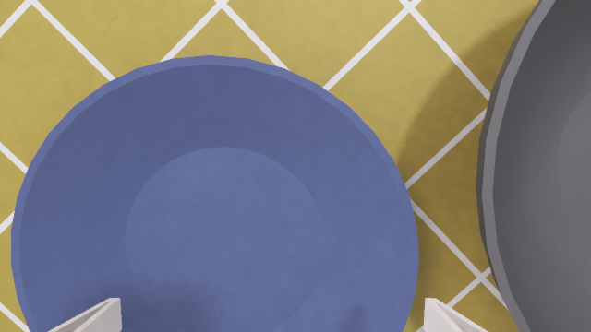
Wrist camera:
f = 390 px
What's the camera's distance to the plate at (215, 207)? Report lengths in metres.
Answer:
~0.155 m
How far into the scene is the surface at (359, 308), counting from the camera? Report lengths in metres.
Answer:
~0.150 m
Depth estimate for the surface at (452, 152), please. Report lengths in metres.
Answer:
~0.157 m
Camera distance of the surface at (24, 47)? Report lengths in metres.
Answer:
~0.151 m
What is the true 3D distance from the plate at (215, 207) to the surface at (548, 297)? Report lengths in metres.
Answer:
~0.131 m
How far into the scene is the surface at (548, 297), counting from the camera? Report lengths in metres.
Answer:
~0.144 m
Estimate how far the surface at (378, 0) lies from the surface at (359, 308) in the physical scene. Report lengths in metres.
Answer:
~0.120 m
